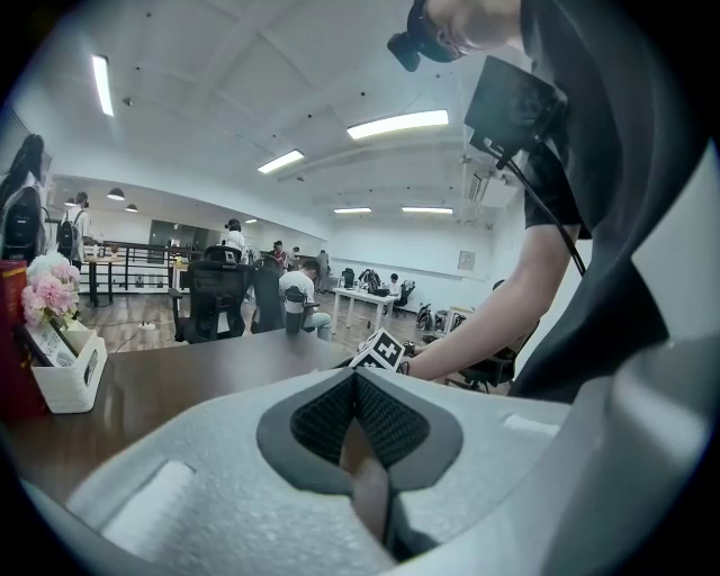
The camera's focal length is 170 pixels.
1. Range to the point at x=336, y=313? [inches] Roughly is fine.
The point at x=336, y=313 sits about 117 in away.
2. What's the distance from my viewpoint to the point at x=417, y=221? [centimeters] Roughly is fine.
The depth is 510 cm.
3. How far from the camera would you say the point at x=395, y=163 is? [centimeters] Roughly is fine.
313 cm from the camera.
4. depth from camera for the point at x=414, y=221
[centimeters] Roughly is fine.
That's 514 cm.
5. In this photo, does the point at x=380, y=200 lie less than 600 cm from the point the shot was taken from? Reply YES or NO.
YES.
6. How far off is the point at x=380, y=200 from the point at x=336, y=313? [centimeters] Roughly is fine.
That's roughly 380 cm.
